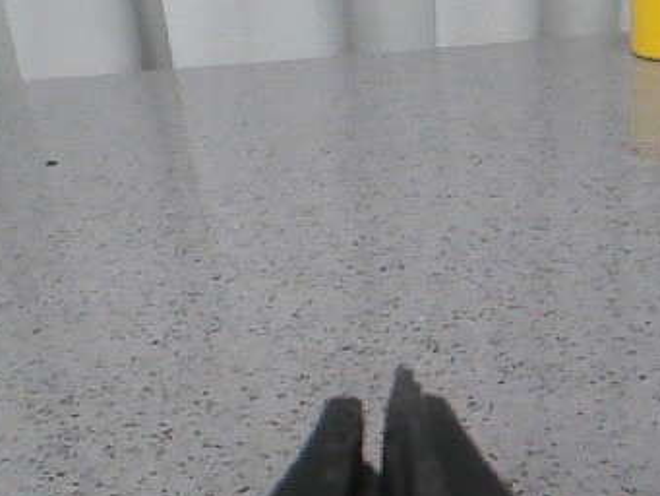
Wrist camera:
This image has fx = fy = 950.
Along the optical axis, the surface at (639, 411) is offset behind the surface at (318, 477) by 16 cm.
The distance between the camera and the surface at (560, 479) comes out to 23 cm.
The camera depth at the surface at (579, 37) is 69 cm.
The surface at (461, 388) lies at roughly 28 cm from the camera.
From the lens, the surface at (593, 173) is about 43 cm away.
